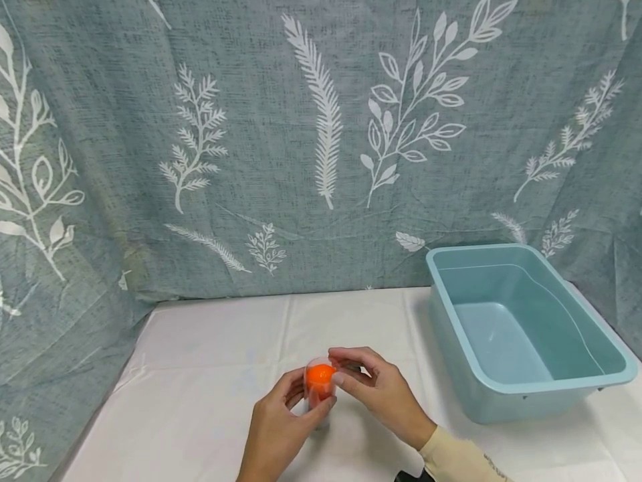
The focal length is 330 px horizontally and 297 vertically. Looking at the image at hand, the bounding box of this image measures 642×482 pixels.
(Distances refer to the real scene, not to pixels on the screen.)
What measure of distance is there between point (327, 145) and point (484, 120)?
0.866 feet

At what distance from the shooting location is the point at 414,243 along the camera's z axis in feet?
2.27

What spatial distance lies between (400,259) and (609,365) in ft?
1.35

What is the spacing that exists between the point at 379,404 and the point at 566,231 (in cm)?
59.5

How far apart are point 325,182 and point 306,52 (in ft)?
0.70

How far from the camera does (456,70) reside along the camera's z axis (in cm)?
47.0

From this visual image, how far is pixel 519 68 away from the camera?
0.46m

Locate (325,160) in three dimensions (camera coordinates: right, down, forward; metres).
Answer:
(0.008, -0.148, 0.551)

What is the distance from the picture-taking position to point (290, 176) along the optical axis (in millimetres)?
572

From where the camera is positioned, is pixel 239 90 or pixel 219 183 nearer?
pixel 239 90

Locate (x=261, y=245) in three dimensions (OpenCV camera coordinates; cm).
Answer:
(-11.5, 1.0, 67.4)

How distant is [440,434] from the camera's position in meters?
0.38

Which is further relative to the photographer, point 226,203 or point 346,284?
point 346,284

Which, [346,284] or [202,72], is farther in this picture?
[346,284]

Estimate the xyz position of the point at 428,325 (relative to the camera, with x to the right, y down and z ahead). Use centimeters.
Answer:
(22.8, 19.9, 68.1)

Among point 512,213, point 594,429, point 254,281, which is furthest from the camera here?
point 254,281

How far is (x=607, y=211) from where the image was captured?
0.61 metres

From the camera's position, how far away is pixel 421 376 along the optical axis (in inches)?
23.33

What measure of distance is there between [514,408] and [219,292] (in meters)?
0.62

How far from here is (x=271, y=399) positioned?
1.414ft

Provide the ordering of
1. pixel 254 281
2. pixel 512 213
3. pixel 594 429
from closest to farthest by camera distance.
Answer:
pixel 594 429 → pixel 512 213 → pixel 254 281

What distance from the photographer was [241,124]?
522 millimetres

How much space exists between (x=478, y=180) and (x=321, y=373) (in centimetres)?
45.5
